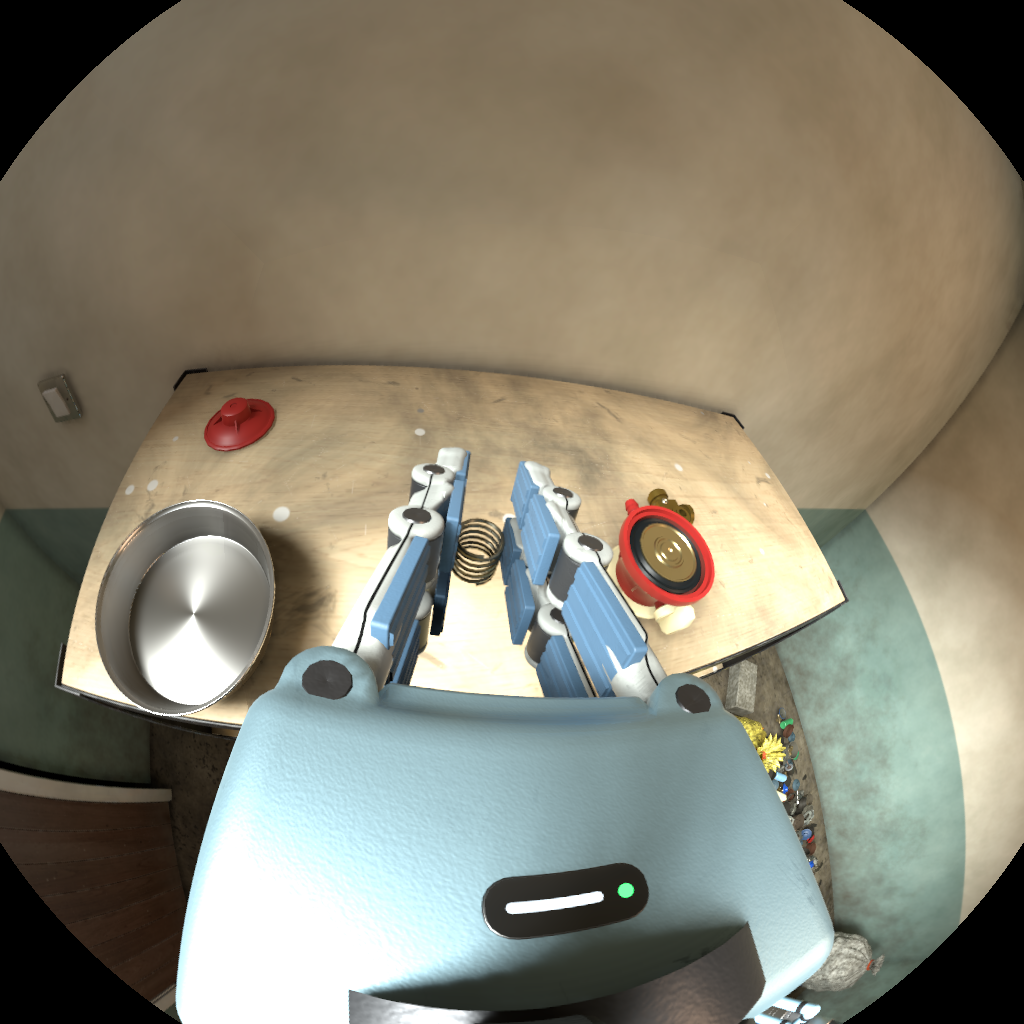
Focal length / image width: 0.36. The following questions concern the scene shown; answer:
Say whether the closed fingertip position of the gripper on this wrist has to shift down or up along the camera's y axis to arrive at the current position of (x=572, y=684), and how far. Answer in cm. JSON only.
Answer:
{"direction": "down", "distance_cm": 4.1}

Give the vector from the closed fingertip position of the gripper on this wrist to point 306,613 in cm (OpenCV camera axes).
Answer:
(-13.0, 6.4, 6.9)

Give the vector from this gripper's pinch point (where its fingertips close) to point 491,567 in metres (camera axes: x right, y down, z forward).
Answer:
(0.001, 0.019, 0.014)

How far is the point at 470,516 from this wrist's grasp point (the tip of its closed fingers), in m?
0.16

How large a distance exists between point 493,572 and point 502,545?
0.02 metres

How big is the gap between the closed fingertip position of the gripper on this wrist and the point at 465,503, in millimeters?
165

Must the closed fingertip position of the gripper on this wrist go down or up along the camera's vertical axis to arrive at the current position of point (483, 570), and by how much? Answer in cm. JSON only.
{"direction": "down", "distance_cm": 2.0}

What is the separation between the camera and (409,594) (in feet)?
0.23

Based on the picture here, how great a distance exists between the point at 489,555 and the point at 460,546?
30 millimetres

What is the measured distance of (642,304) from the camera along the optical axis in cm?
40.3

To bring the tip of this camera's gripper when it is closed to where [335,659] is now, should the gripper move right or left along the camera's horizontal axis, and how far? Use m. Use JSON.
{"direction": "left", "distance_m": 0.016}

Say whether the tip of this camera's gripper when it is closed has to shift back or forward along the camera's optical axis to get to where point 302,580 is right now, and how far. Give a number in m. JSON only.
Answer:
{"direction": "forward", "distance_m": 0.082}

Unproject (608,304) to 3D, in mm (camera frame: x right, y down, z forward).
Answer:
(121, -260, 400)

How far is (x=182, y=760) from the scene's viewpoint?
2.619 feet

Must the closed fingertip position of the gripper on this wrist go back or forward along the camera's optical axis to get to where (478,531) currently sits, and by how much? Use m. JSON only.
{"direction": "forward", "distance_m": 0.024}

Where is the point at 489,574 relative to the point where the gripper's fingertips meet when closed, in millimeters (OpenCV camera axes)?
(0, 23, 17)

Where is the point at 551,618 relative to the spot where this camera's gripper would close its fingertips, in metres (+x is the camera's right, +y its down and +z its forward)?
(0.023, 0.028, -0.036)

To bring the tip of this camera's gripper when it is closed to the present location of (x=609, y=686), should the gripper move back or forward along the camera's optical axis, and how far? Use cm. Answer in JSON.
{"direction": "back", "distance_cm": 7.5}

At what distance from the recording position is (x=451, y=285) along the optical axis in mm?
350

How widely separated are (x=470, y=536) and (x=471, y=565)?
2.1cm
